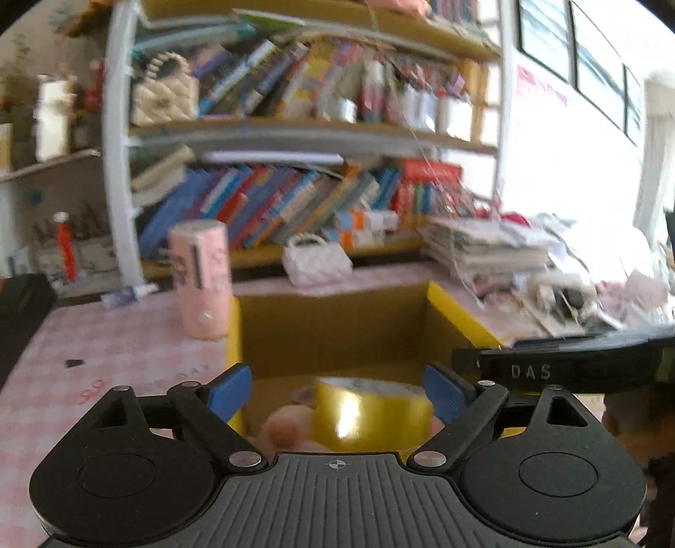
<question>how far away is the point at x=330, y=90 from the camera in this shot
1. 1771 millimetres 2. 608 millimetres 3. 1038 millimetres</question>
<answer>2.</answer>
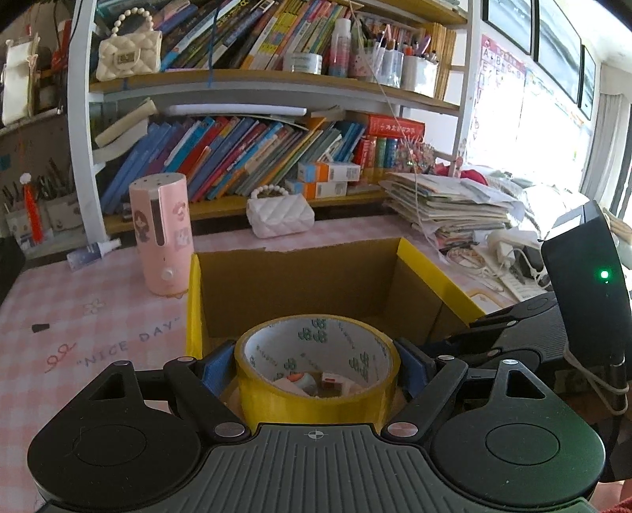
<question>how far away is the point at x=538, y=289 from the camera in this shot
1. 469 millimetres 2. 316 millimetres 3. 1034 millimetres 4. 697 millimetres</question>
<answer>1.</answer>
